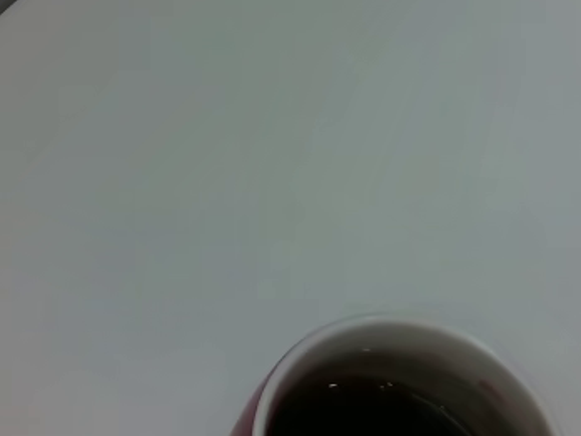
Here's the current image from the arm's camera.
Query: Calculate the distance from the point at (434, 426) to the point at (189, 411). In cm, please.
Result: 8.3
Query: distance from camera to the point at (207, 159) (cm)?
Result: 40.0
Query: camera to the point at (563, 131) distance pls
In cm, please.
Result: 42.6
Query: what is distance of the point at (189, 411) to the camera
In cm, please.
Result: 34.8
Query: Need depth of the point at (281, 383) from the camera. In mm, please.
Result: 268
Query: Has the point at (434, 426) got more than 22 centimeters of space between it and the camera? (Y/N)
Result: Y.
